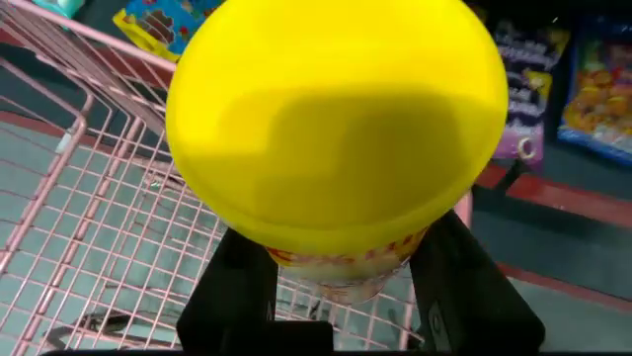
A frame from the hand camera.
Pixel (524, 55) closer than 0.3 m to the lens?
A. Yes
B. No

B.

What's the range from the camera to pixel (515, 79)?
A. 1.010 m
B. 0.240 m
C. 0.492 m

C.

Where along the depth axis is pixel (112, 16), counting from the camera?
A. 0.507 m
B. 0.251 m

A.

In this picture, how far from the camera is pixel (631, 157)?
A. 0.084 m
B. 0.256 m
C. 0.448 m
D. 0.147 m

C.

Is pixel (524, 115) in excess of 0.2 m from the lens?
A. Yes
B. No

A.

How far away does pixel (511, 57) sit from the point where this was shot?
A. 0.504 m
B. 1.058 m

A.

What's the camera's distance to pixel (169, 52)?
A. 0.460 m
B. 0.258 m

A.

